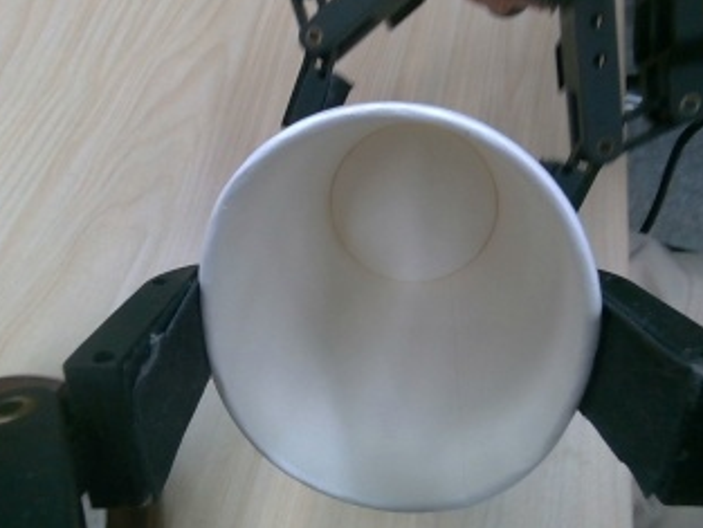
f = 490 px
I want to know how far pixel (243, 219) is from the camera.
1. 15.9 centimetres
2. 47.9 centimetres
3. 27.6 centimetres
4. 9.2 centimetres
4
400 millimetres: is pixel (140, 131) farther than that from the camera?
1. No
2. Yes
1
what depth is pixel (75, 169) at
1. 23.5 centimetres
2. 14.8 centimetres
1
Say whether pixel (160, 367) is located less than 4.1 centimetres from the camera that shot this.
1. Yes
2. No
2
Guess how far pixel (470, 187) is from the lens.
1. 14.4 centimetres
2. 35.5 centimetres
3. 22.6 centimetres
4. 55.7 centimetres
1
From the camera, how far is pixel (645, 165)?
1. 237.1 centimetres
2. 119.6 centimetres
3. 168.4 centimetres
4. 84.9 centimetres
2
